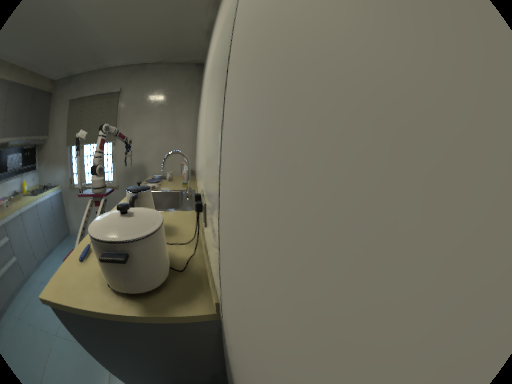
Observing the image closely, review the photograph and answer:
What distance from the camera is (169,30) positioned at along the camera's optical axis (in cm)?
108.3

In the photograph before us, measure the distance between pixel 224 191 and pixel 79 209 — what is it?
9.859ft

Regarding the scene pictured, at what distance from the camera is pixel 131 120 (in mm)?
1835

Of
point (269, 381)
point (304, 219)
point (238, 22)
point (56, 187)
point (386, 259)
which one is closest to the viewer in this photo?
point (386, 259)

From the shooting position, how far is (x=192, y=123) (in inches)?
83.98

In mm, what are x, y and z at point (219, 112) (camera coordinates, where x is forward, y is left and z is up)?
(303, 66, 143)

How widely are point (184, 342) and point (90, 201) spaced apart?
1.559 meters

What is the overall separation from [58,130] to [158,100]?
5.571ft

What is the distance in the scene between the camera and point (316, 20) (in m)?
0.054

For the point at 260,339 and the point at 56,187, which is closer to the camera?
the point at 260,339

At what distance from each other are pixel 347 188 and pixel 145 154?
249.3cm

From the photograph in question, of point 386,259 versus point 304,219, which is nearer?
point 386,259

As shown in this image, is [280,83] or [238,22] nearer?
[280,83]

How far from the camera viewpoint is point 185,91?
1.983 meters

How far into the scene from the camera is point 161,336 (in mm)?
361

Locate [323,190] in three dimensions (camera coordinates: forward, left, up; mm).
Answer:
(65, -25, 1)

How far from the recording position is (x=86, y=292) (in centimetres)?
31.9

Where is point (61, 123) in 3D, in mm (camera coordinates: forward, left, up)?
(1385, 2775, 977)

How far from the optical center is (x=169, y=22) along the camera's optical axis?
0.959 metres

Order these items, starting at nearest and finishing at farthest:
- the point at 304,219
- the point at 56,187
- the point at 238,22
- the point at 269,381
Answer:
the point at 304,219 < the point at 269,381 < the point at 238,22 < the point at 56,187

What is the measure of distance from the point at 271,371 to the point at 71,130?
10.116 ft

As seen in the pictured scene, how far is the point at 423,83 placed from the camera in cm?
2.4

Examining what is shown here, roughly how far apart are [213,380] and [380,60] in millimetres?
1097
